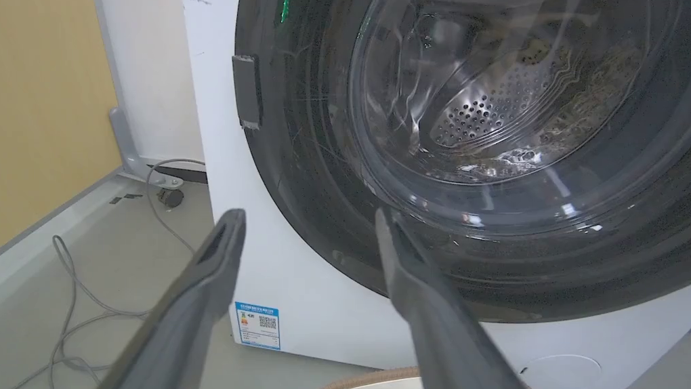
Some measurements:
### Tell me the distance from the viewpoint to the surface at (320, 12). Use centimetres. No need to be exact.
27 cm

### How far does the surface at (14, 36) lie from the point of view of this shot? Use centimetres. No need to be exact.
59 cm

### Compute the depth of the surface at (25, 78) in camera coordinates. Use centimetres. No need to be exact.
62 cm

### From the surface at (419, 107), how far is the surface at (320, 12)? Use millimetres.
141 mm

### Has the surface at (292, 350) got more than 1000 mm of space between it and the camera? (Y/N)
N

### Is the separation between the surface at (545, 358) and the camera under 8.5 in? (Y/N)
N

